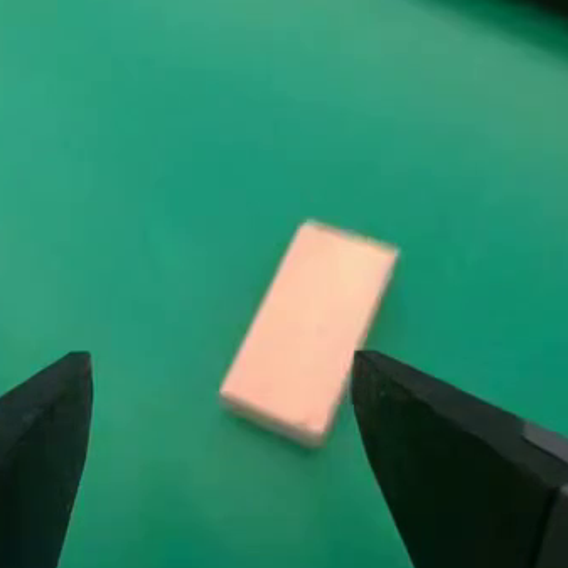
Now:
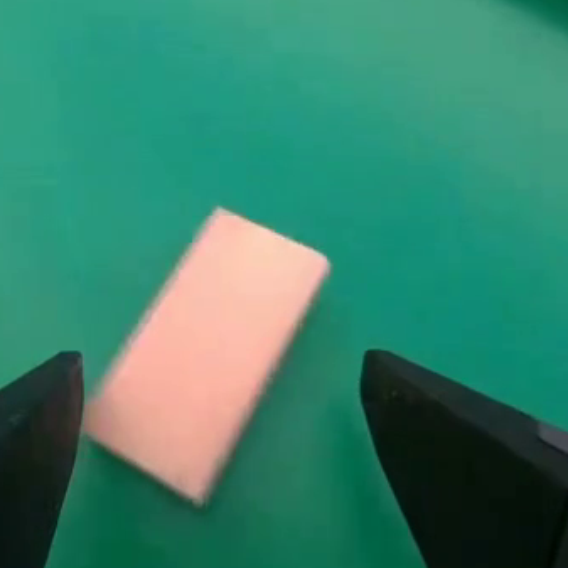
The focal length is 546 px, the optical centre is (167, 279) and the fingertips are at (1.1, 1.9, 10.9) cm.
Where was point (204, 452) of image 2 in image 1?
[316, 403]
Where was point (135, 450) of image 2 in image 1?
[260, 406]
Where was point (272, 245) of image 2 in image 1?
[351, 248]
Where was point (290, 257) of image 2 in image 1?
[362, 258]
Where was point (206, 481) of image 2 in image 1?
[325, 422]
